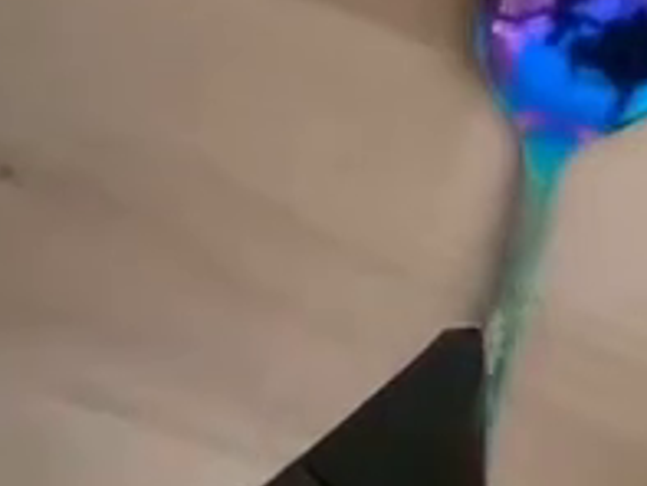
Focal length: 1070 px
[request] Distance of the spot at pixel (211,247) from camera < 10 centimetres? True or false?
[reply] false
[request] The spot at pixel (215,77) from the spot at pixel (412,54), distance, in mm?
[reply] about 34 millimetres
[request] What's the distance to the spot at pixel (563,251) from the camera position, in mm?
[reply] about 197 millimetres
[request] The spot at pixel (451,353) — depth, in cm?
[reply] about 9.9 centimetres
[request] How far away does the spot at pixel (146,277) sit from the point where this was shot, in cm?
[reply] about 19.5 centimetres
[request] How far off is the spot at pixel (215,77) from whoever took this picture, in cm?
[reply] about 18.9 centimetres
